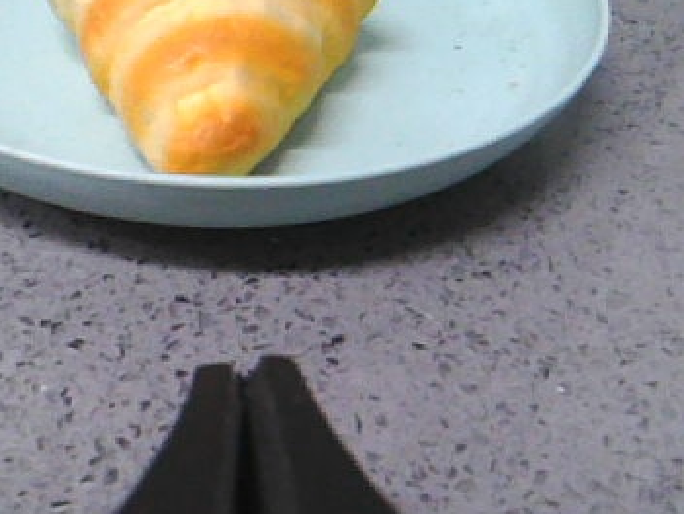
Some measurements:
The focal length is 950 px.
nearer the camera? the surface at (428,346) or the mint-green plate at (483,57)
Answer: The surface at (428,346), I think.
